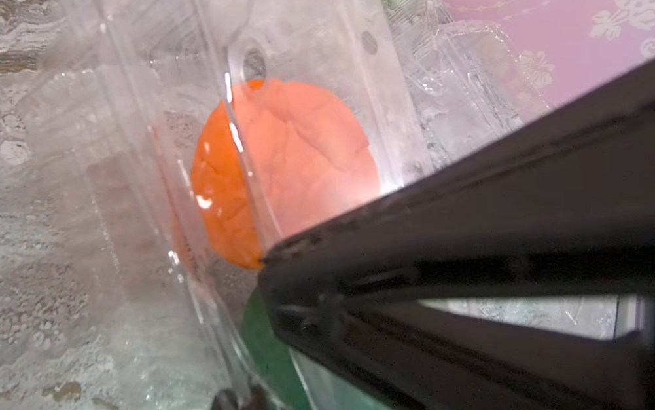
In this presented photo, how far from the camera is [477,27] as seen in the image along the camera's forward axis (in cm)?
64.4

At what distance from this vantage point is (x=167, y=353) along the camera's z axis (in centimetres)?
16.3

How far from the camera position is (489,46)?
25.33 inches

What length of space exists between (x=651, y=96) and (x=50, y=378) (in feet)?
0.526

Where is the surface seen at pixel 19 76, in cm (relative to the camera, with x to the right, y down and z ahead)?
(-12.7, -4.9, 15.8)

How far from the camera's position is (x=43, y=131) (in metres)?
0.158

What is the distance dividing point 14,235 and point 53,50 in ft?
0.276

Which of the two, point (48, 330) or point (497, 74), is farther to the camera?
point (497, 74)

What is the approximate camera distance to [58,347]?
137 millimetres

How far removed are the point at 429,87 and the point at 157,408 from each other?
374 mm

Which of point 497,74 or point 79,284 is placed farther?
point 497,74

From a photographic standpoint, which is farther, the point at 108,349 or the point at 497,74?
the point at 497,74

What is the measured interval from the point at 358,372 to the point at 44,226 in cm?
12.4

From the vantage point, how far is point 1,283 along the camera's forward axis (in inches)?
5.14

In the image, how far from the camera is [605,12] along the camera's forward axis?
0.591 m

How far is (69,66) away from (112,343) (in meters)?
0.114

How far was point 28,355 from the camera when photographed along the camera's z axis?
0.427 feet

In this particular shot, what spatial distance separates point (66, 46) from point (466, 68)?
46.7 cm

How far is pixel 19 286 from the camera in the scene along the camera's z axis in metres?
0.134

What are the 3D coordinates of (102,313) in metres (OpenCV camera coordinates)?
(-0.082, 0.037, 0.151)

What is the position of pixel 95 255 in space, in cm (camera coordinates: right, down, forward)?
(-8.8, 1.8, 15.6)
